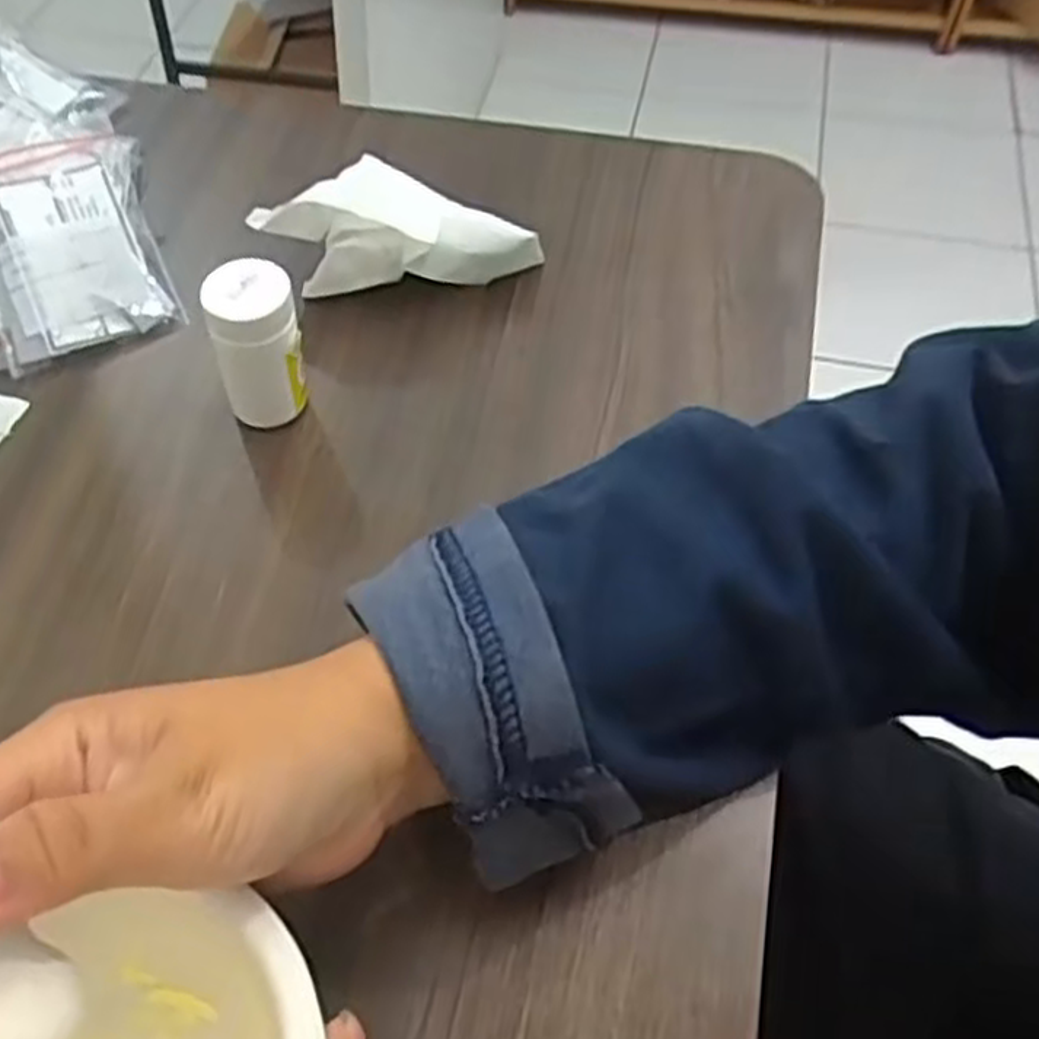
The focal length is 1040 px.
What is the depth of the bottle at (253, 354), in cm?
35.2
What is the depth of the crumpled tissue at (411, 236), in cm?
39.8
